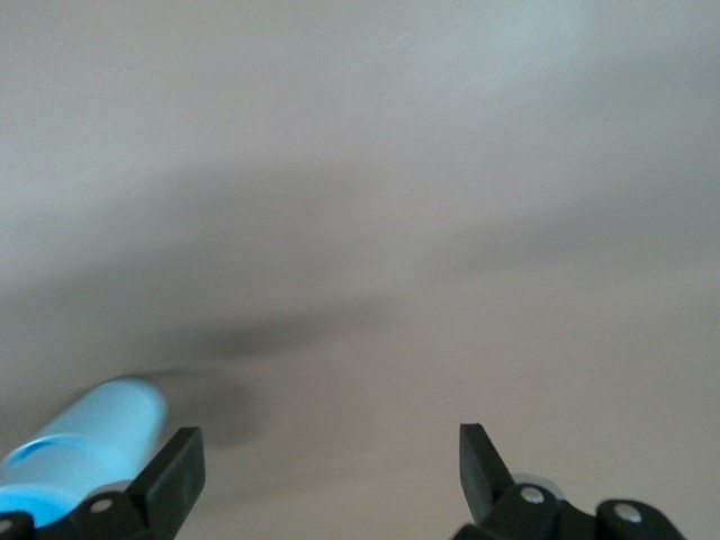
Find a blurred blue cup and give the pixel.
[84, 449]

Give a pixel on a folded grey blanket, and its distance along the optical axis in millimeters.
I don't see a folded grey blanket.

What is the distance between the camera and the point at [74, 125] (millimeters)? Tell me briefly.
Maybe 290 millimetres.

